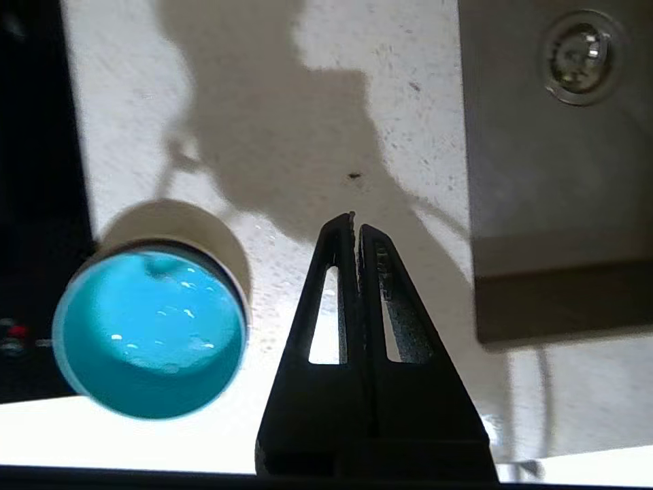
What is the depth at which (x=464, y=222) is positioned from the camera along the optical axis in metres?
0.362

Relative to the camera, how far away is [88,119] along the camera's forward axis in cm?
32.0

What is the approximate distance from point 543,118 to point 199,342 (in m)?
0.522

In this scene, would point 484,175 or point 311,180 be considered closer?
point 311,180

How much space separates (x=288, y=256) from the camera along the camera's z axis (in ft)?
1.141

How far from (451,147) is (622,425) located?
0.914 ft

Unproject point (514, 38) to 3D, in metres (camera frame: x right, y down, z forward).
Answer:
(0.242, -0.266, 0.581)

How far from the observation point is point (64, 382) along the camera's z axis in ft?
1.076

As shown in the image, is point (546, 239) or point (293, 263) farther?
point (546, 239)

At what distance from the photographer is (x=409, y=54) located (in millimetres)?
353

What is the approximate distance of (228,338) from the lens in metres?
0.311

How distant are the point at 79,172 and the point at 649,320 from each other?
0.478m

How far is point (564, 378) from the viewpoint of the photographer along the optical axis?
0.375 metres

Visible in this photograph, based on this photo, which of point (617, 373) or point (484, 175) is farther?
point (484, 175)

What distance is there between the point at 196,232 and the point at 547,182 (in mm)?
472

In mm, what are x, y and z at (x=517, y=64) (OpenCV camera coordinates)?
(248, -235, 586)

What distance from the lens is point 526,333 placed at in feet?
1.229
